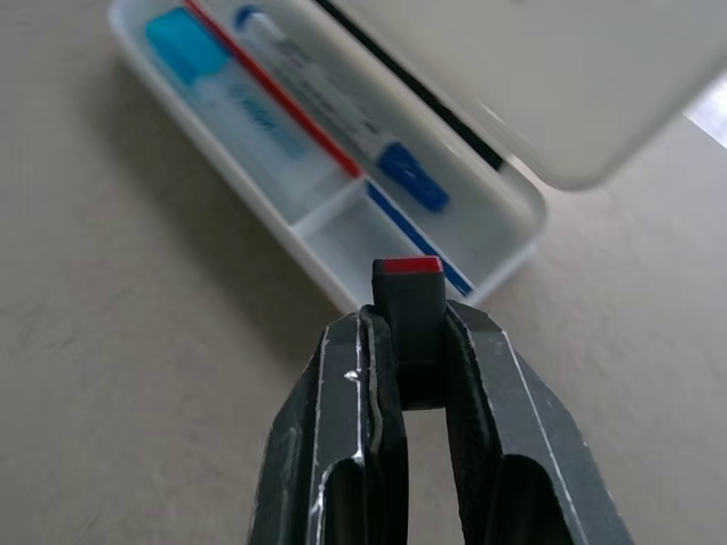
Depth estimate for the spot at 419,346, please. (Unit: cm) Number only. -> 8.6
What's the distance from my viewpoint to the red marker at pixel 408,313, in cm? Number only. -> 8.9
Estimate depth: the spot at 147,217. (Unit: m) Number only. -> 0.170
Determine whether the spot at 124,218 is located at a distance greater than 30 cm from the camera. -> no
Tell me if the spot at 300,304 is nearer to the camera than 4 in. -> no
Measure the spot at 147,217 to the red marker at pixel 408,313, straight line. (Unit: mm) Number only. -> 125
